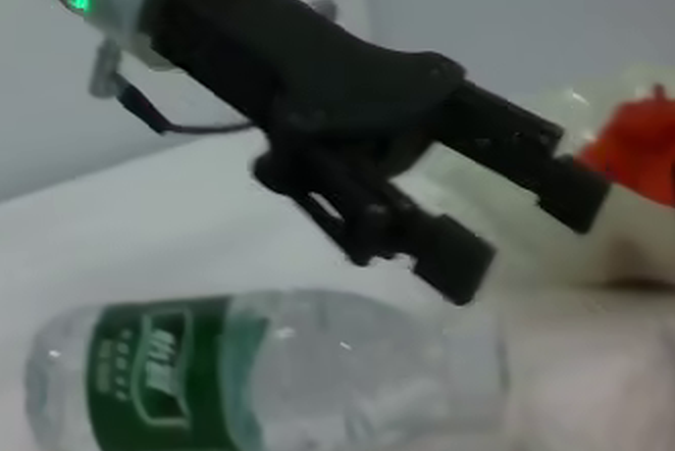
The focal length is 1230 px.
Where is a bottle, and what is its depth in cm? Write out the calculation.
Location: (255, 378)
Edges: (24, 394), (500, 363)
Apparent size = √((500 - 24)² + (394 - 363)²) = 477 px
True size ≈ 17.5 cm
Distance from the camera = focal length × true size / apparent size = 1230 × 17.5 / 477 = 45.1 cm
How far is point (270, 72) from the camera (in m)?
0.40
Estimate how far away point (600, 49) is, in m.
0.78
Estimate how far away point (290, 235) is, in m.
0.70
